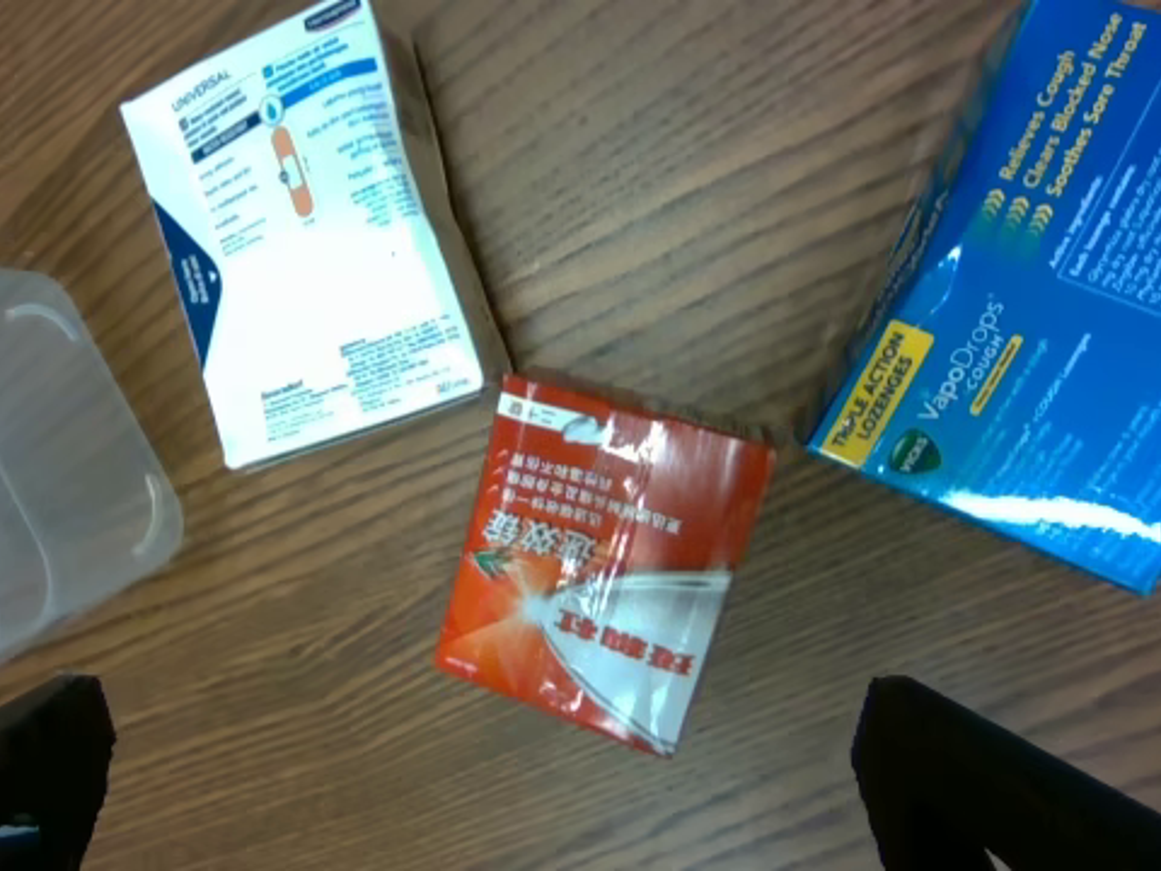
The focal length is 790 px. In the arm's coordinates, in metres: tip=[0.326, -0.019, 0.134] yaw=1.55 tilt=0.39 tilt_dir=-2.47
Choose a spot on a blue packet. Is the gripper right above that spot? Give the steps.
Blue packet: at (1046, 397)
Where the gripper would land: (584, 510)
Offset right in the image ≈ 0.100 m
Offset up in the image ≈ 0.033 m
Image right, in the arm's axes = (cos(yaw), sin(yaw)) = (cos(1.55), sin(1.55)) = (0.021, 1.000)
Image up, in the arm's axes = (-sin(yaw), cos(yaw)) = (-1.000, 0.021)
Move = offset right × image right + offset up × image up = 0.100 × (0.021, 1.000) + 0.033 × (-1.000, 0.021) = (-0.031, 0.101) m
New position = tip + move = (0.326, -0.019) + (-0.031, 0.101) = (0.295, 0.082) m
Distance to move = √((-0.031)² + 0.101²) = 0.106 m
Lined up (within 0.02 m)? 0.106 ≥ 0.02, so no
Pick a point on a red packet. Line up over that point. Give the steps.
Red packet: at (620, 492)
Where the gripper would land: (584, 510)
Offset right in the image ≈ 0.009 m
Offset up in the image ≈ 0.005 m
Image right, in the arm's axes = (cos(yaw), sin(yaw)) = (cos(1.55), sin(1.55)) = (0.021, 1.000)
Image up, in the arm's axes = (-sin(yaw), cos(yaw)) = (-1.000, 0.021)
Move = offset right × image right + offset up × image up = 0.009 × (0.021, 1.000) + 0.005 × (-1.000, 0.021) = (-0.005, 0.009) m
New position = tip + move = (0.326, -0.019) + (-0.005, 0.009) = (0.321, -0.010) m
Distance to move = √((-0.005)² + 0.009²) = 0.010 m
Lined up before the move (within 0.02 m)? 0.010 < 0.02, so yes
